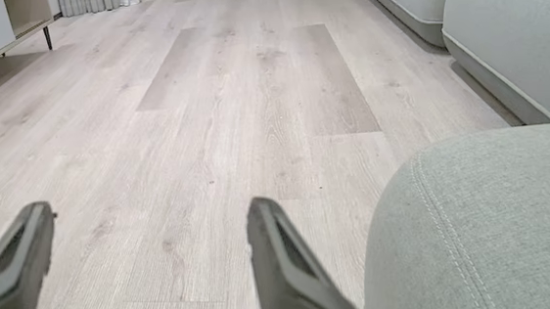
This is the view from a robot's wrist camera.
### In this picture, how far from the camera is pixel <260, 148>?
Close to 129 centimetres.

### How far from the camera would you say pixel <375, 184> is?
Around 111 centimetres.

### Which is nearer in depth, pixel <76, 27> or pixel <127, 173>?
The closer one is pixel <127, 173>.

### Work out how far pixel <127, 173> is from pixel <59, 190>.
Estimated: 18 centimetres.

### what is distance of pixel <256, 108> to the camera
Close to 154 centimetres.

### How far is it from pixel <76, 27> over to pixel <375, 184>?
258 centimetres or so.

### does pixel <428, 254> exceed 100 centimetres in distance from the camera
Return a boolean.
False

### Let me know the depth of pixel <59, 190>.
It's about 115 centimetres away.

